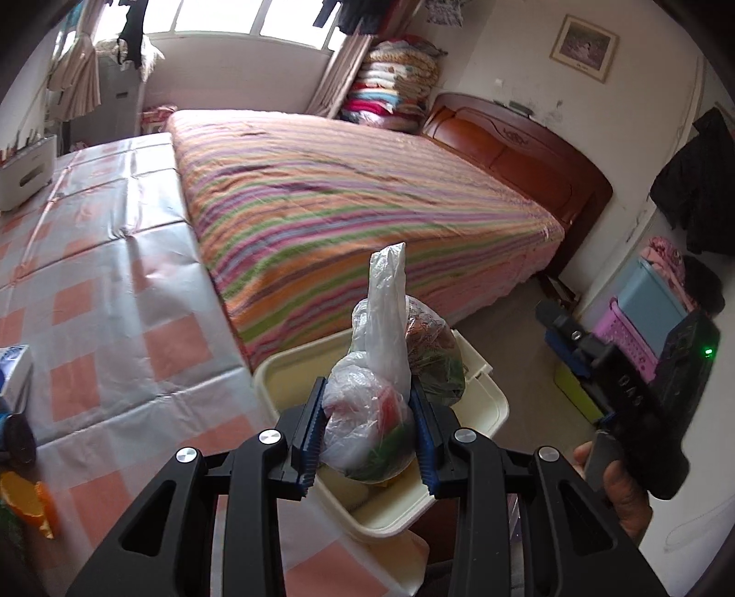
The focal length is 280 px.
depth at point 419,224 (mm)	537
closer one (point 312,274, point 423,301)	point 312,274
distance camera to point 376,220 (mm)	473
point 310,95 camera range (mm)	2222
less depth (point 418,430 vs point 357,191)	point 418,430
